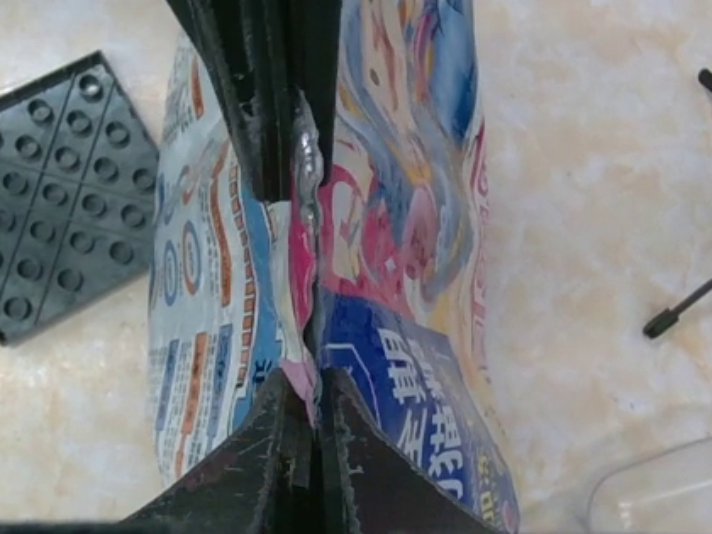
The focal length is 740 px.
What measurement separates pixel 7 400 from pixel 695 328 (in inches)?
16.70

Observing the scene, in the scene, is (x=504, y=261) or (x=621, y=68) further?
(x=621, y=68)

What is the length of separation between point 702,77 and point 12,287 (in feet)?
1.53

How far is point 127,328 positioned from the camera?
16.33 inches

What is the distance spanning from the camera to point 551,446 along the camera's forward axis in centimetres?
44.9

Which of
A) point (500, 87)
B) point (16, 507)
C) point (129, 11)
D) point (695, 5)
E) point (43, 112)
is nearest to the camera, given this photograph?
point (16, 507)

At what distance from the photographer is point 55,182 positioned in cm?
41.3

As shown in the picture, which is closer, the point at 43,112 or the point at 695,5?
the point at 43,112

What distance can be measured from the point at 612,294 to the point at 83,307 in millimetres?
326

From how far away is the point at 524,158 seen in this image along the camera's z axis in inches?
18.96

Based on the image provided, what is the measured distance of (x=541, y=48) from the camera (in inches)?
19.64

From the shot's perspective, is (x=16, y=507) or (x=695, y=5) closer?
(x=16, y=507)

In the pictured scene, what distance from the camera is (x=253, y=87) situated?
0.375 ft

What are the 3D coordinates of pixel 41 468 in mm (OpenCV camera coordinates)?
(-172, 111, 393)

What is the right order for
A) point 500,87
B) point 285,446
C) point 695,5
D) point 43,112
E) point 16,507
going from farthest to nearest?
point 695,5, point 500,87, point 43,112, point 16,507, point 285,446

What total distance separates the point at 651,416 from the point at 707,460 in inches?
2.18

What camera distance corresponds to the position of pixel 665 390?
470 mm

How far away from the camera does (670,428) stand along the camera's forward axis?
18.33 inches

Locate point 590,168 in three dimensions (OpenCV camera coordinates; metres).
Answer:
(0.154, -0.065, 0.489)

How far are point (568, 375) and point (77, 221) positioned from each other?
1.017 ft

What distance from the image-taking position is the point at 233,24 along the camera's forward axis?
10.6 cm

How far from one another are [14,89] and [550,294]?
0.34 m

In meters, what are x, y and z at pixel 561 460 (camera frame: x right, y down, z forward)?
(0.126, 0.118, 0.449)
